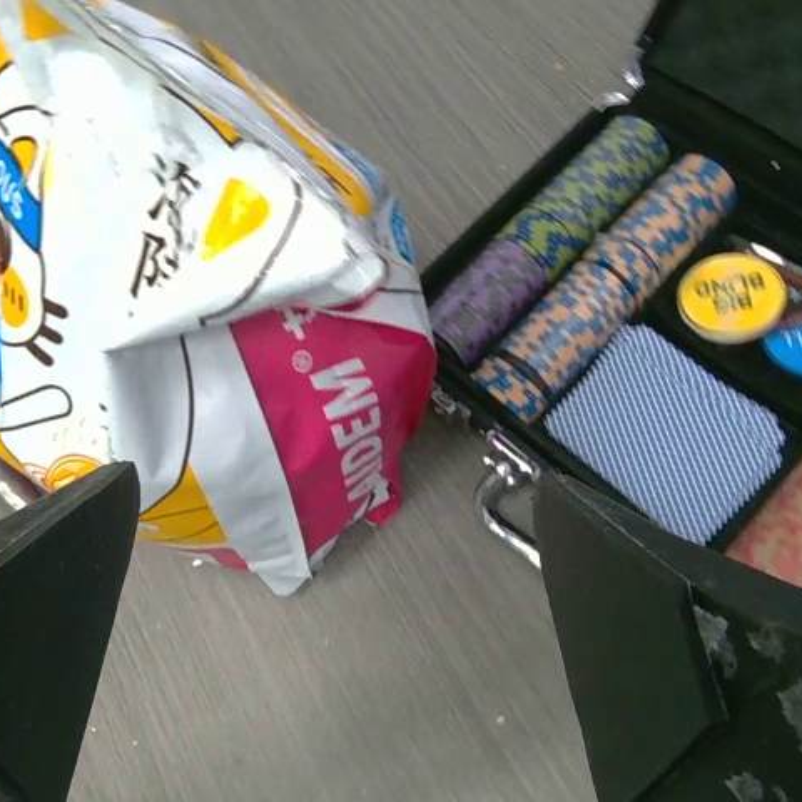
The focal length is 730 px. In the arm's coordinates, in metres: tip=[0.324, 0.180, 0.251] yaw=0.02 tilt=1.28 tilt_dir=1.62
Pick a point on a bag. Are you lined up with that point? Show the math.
Bag: at (139, 254)
Spot straight below the gripper: (384, 615)
Gap right in the image ≈ -0.068 m
Gap up in the image ≈ 0.094 m
Image right, in the arm's axes = (cos(yaw), sin(yaw)) = (cos(0.02), sin(0.02)) = (1.000, 0.020)
Image up, in the arm's axes = (-sin(yaw), cos(yaw)) = (-0.020, 1.000)
Move = gap right × image right + gap up × image up = -0.068 × (1.000, 0.020) + 0.094 × (-0.020, 1.000) = (-0.070, 0.093) m
Target = tip + move = (0.324, 0.180) + (-0.070, 0.093) = (0.254, 0.273) m
Length of the move = √((-0.070)² + 0.093²) = 0.116 m
Lined up (within 0.02 m)? 0.116 ≥ 0.02, so no
